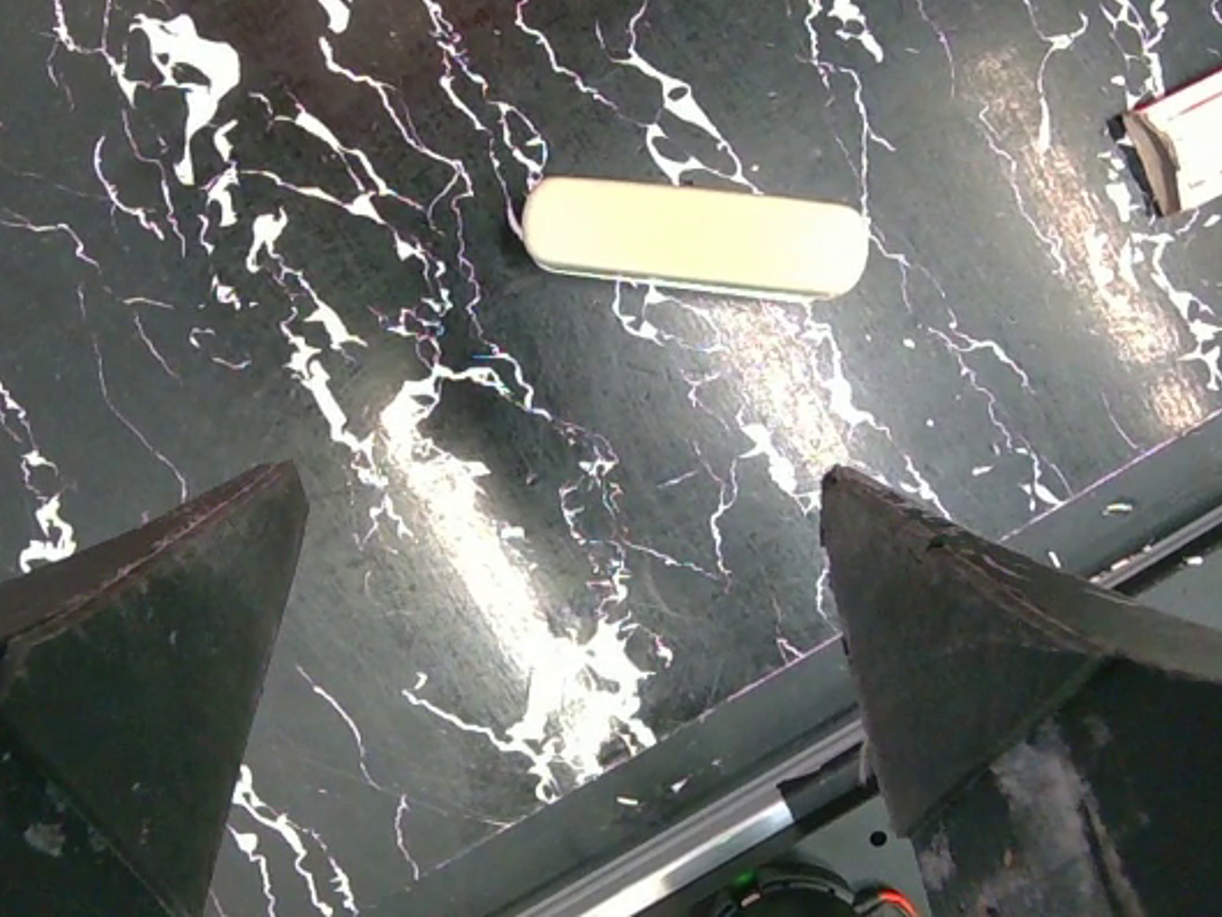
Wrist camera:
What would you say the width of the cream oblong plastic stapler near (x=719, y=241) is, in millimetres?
I'd say 30mm.

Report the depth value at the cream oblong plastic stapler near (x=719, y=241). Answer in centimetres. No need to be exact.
Around 27cm.

